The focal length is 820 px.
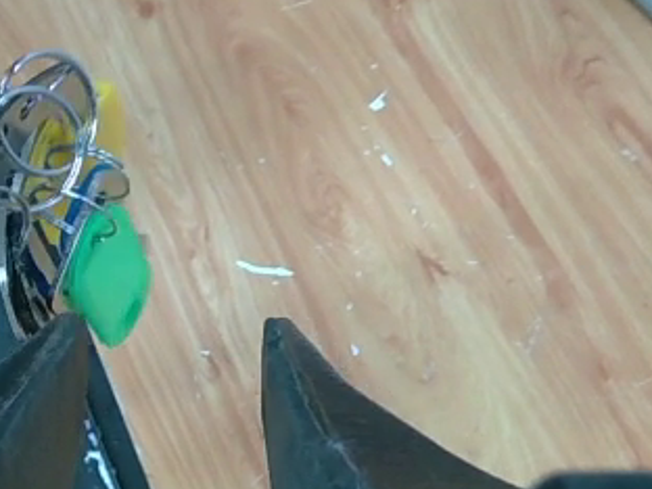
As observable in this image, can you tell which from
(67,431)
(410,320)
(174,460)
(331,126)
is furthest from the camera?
(331,126)

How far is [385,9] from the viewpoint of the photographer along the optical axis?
0.569 metres

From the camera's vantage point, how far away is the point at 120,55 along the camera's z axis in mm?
540

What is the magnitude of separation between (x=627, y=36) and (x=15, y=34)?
16.42 inches

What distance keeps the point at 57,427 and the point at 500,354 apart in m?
0.401

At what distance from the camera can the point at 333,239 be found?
50.4 centimetres

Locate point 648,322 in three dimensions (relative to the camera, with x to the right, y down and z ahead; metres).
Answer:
(0.185, 0.045, 0.502)

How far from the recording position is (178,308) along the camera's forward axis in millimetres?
479

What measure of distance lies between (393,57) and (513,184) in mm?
116

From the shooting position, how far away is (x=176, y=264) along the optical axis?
1.605 feet

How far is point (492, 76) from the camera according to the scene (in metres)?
0.556

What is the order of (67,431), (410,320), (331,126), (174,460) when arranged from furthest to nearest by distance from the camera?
(331,126) → (410,320) → (174,460) → (67,431)

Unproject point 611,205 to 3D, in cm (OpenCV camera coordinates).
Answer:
(17.3, -2.4, 52.8)

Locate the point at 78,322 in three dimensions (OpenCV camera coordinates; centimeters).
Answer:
(-4.3, 1.4, 13.7)

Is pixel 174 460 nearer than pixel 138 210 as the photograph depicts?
Yes

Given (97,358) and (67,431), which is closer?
(67,431)

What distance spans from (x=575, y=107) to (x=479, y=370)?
19.0 cm

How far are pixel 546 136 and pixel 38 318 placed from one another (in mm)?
456

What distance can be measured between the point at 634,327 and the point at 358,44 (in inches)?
9.70

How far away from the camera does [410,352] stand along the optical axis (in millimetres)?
483

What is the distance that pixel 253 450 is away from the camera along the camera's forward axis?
0.454 meters

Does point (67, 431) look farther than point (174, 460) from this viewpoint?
No

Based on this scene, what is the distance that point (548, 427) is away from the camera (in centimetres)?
47.4
